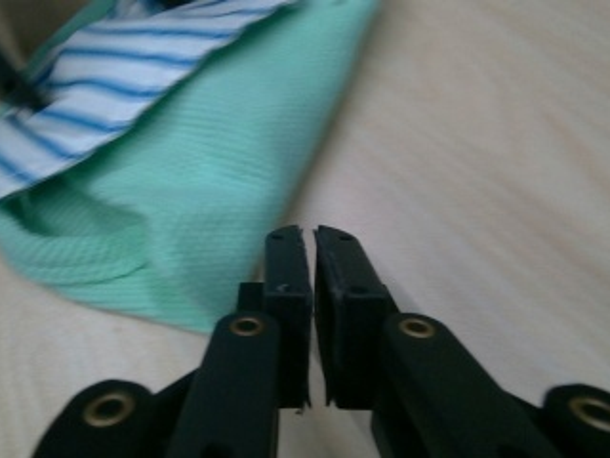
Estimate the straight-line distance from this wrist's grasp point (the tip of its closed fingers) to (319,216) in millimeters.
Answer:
28

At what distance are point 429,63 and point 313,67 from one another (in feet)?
0.157

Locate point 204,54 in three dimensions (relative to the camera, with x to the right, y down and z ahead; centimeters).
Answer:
(-3.7, -6.4, 14.9)

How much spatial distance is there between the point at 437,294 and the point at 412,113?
0.225 ft

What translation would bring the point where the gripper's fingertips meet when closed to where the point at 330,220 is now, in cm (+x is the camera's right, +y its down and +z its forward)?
(1.0, -0.9, 2.4)

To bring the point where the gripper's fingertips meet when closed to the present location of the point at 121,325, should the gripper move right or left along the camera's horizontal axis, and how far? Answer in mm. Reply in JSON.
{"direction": "left", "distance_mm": 54}

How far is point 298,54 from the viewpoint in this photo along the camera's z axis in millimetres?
154

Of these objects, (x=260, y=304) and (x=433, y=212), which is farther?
(x=433, y=212)

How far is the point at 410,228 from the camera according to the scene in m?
0.134

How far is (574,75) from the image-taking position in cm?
15.9

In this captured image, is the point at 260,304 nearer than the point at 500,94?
Yes

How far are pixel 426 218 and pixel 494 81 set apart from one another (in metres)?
0.066

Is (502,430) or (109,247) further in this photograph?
(109,247)

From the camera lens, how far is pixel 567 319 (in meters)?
0.120

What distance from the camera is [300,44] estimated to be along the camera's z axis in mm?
156

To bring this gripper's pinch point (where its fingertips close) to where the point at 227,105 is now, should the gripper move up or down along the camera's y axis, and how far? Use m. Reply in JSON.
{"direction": "up", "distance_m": 0.048}

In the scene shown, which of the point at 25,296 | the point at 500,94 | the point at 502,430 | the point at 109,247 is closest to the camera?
the point at 502,430

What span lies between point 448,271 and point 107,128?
11.5cm

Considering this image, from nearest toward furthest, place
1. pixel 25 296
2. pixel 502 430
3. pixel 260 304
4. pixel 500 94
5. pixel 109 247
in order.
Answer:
1. pixel 502 430
2. pixel 260 304
3. pixel 109 247
4. pixel 25 296
5. pixel 500 94

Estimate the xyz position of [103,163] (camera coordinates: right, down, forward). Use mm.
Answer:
(-65, -21, 129)

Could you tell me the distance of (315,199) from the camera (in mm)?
141

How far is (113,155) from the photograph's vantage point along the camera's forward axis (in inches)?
5.09

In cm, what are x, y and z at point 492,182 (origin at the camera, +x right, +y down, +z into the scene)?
(6.1, -1.5, 14.1)

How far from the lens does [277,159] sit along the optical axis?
0.122 m

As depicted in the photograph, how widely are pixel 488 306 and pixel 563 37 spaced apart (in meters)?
0.116

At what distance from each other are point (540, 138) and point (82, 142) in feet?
0.498

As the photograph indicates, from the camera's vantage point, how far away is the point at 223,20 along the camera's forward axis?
16.2 cm
